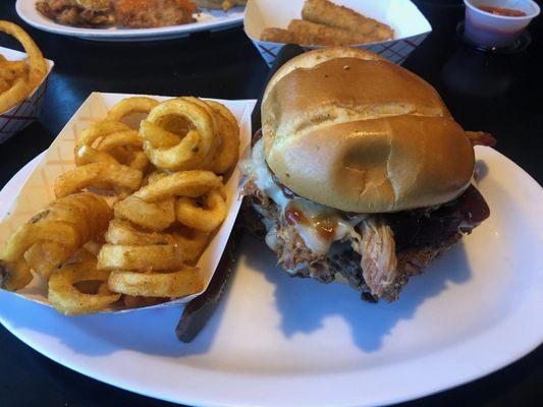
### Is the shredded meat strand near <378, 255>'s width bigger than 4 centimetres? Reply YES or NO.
NO

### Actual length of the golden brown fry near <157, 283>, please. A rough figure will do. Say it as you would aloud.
four centimetres

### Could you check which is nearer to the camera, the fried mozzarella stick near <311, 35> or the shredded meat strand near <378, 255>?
the shredded meat strand

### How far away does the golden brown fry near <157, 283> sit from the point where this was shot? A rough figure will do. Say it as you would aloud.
thirty-one centimetres

